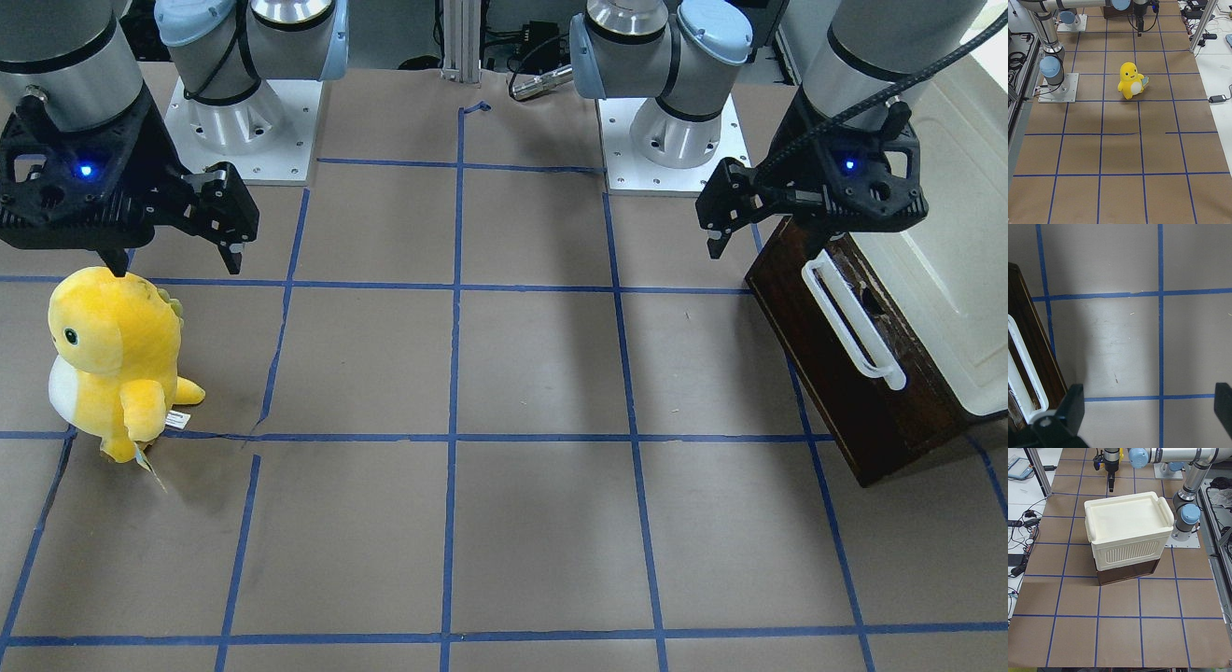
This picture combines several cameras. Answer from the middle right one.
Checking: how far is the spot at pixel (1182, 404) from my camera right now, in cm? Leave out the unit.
49.9
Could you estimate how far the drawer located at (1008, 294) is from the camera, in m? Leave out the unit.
0.386
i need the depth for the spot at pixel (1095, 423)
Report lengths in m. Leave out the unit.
0.522
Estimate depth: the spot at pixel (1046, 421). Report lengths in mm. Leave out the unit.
101
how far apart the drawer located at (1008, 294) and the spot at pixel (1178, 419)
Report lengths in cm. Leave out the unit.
44.3
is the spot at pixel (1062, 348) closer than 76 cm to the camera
yes
